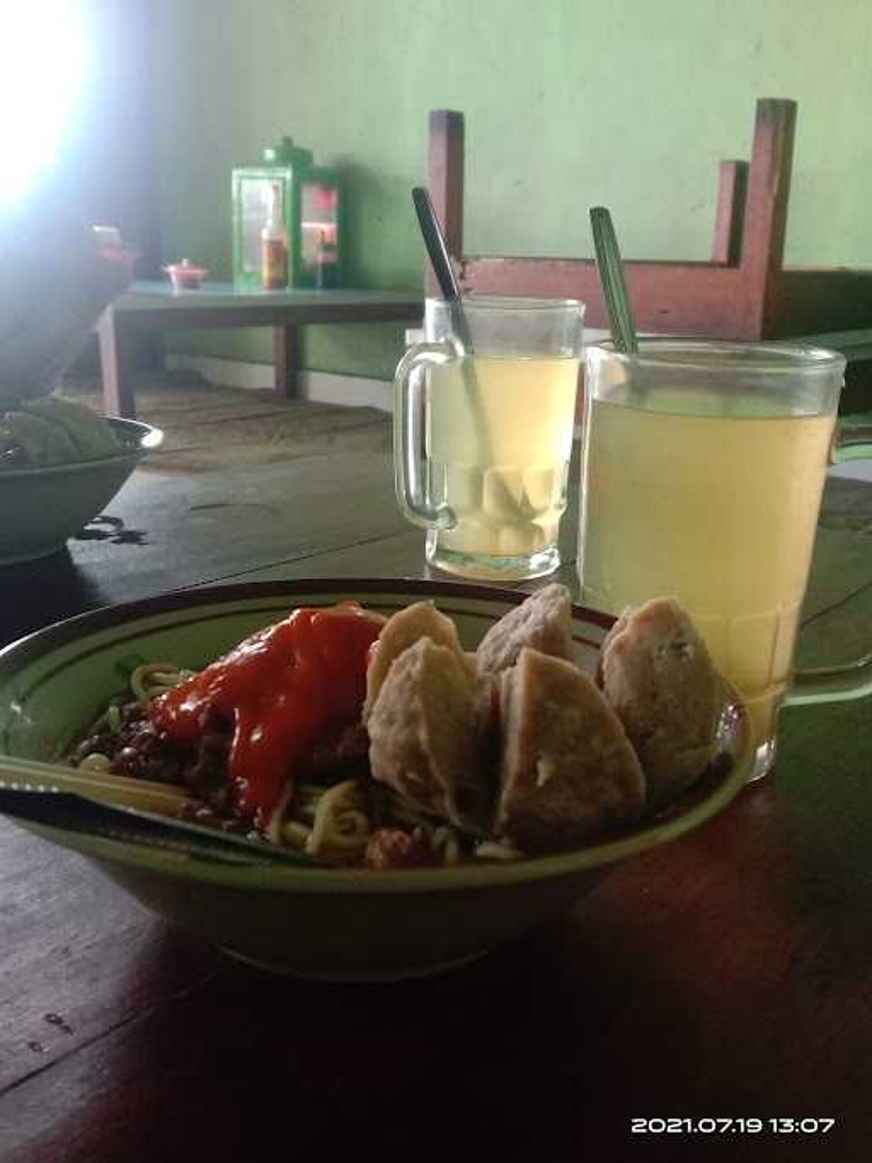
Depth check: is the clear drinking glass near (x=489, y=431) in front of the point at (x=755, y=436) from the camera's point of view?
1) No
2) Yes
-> 1) No
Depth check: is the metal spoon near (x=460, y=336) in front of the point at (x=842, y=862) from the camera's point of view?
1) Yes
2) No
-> 2) No
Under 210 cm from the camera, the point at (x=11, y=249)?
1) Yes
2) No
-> 1) Yes
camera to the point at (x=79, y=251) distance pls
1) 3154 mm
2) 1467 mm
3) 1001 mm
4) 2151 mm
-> 3) 1001 mm
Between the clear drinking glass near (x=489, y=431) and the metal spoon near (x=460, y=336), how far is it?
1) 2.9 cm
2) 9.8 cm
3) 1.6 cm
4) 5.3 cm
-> 4) 5.3 cm
